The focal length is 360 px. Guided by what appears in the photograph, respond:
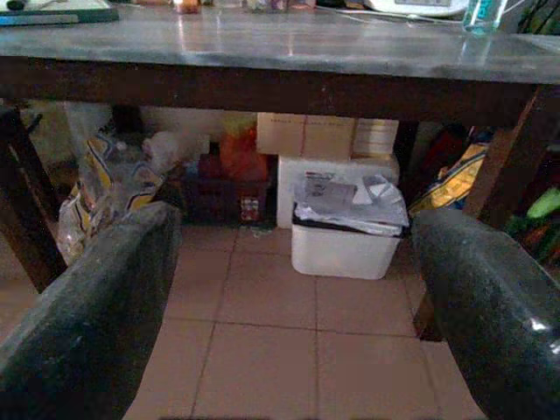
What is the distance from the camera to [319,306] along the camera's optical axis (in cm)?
100.4

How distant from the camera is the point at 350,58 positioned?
49.4 centimetres

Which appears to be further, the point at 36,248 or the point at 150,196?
the point at 150,196

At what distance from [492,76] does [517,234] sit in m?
0.733

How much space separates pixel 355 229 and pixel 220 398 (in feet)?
1.734

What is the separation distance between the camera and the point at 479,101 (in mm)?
537

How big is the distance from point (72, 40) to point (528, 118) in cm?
71.2

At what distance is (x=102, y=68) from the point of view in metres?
0.555

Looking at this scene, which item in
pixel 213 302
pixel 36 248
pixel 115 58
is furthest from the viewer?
pixel 213 302

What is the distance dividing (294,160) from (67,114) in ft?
2.385

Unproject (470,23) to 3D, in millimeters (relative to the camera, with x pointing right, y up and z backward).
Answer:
(378, 368, -701)

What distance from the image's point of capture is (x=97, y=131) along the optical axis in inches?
45.23

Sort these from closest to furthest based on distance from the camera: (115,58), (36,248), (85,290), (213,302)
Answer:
(85,290) < (115,58) < (36,248) < (213,302)

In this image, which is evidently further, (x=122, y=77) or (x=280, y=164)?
(x=280, y=164)

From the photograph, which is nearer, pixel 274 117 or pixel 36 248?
pixel 36 248

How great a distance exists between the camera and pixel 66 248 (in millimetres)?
1109

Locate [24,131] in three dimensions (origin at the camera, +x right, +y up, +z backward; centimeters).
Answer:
(-79.5, 23.5, -108.8)

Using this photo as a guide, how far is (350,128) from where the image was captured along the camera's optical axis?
1.048 metres

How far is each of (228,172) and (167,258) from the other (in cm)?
111.7

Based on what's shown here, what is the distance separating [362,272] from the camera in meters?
1.063

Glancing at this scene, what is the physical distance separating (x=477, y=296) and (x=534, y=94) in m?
0.594

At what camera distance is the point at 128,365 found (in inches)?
2.69

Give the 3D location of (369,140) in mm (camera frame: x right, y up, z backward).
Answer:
(277, 208, -1100)
